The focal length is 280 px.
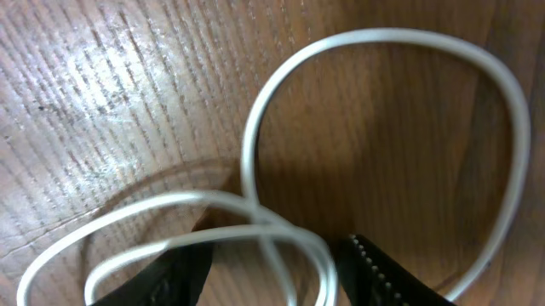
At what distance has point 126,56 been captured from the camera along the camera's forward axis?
0.074 meters

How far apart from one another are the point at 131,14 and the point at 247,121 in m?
0.041

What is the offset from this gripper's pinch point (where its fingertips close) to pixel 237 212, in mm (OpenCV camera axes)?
(-11, -14, -3)

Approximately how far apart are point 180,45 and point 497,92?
0.093m

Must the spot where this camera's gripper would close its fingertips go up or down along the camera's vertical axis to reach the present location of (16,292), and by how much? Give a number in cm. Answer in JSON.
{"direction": "down", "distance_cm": 1.8}

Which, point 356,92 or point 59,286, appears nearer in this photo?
point 356,92

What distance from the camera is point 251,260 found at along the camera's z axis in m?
0.100

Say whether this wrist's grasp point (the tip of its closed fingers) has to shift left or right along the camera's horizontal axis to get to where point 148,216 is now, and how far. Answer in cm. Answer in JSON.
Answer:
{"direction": "left", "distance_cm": 4.1}

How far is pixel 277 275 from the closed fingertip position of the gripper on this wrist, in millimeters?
14

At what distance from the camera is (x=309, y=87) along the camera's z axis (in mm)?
79

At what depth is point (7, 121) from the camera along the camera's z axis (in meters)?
0.079

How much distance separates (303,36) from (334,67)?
12mm

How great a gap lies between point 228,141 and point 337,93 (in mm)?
35

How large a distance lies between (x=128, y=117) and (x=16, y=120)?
3.2 cm

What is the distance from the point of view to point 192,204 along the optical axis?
91 millimetres

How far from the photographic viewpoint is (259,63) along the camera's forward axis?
2.99 inches

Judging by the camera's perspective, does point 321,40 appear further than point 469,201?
No

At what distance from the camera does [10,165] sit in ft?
0.274

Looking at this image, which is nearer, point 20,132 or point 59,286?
point 20,132

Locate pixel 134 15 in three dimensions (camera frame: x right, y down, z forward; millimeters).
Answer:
(-36, -36, 71)

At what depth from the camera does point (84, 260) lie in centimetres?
9.7

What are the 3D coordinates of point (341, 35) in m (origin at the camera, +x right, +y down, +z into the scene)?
(0.018, -0.031, 0.073)

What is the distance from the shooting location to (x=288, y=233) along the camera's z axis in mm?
96

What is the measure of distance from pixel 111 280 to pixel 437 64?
130 millimetres

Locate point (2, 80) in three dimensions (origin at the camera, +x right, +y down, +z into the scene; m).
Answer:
(-0.074, -0.020, 0.075)
